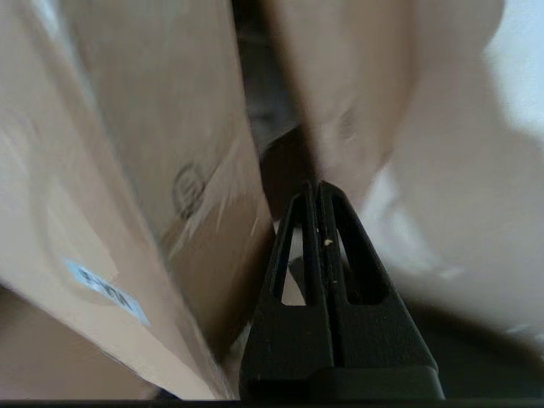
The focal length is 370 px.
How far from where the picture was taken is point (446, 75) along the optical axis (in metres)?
0.223

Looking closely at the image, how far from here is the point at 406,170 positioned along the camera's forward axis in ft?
0.978

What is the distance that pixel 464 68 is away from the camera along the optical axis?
8.39 inches

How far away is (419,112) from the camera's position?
0.253 metres

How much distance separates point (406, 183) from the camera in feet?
1.012

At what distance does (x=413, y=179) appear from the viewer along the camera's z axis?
11.84 inches

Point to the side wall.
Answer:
[192,187]

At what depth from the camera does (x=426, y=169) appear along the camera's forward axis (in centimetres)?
28.6
